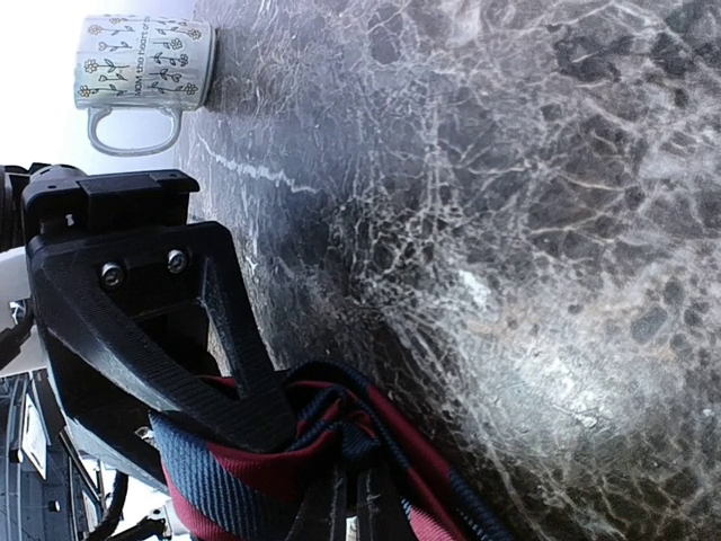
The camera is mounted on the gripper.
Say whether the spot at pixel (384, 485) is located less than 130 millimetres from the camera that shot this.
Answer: Yep.
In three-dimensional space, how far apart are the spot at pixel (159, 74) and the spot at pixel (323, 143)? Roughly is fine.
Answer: Approximately 232 millimetres.
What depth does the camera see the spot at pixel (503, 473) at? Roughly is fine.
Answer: 63 millimetres from the camera.
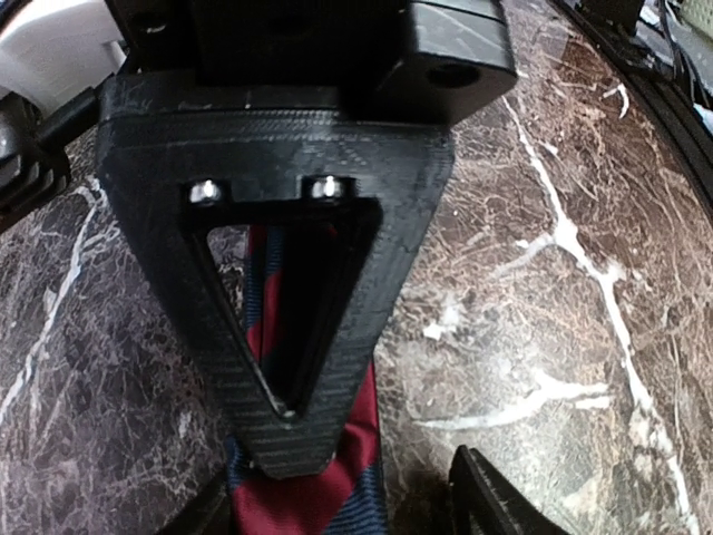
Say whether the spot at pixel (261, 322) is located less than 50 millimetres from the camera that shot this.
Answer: Nope.
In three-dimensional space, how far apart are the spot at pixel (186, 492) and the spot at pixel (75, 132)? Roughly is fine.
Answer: Approximately 107 millimetres.
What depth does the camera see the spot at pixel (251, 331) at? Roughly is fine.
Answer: 122 millimetres from the camera.
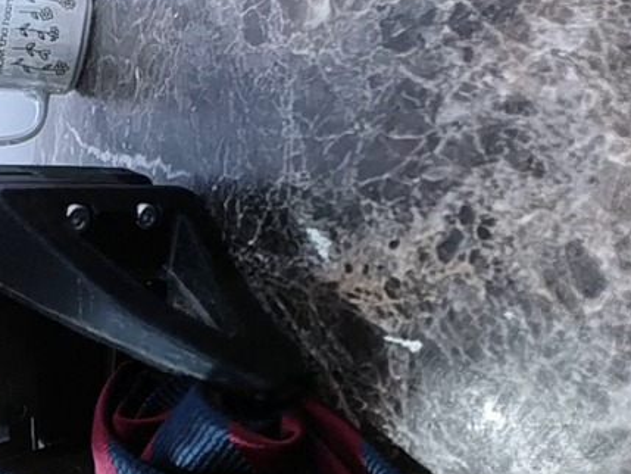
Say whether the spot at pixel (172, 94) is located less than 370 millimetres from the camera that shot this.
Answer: Yep.
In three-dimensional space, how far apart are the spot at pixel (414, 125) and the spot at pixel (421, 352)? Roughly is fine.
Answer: Approximately 38 millimetres.
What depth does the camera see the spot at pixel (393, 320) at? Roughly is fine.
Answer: 85 millimetres from the camera.
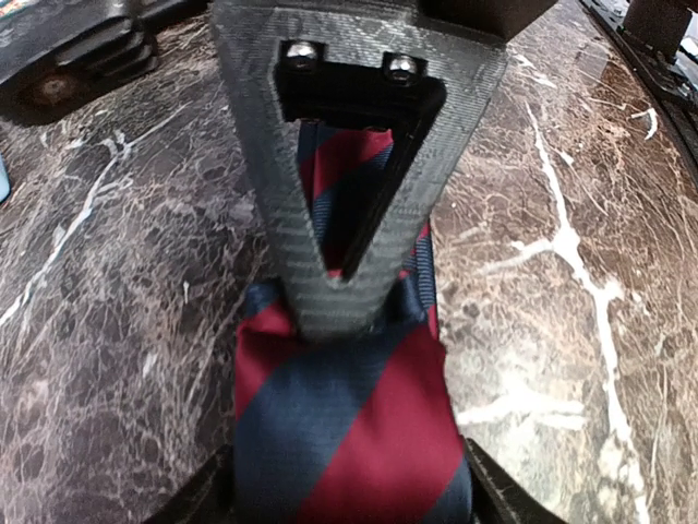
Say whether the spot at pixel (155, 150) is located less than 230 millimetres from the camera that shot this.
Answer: Yep.
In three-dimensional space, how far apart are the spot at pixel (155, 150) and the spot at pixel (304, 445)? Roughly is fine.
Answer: Approximately 168 millimetres.
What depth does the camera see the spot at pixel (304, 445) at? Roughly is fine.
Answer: 60 millimetres from the camera.
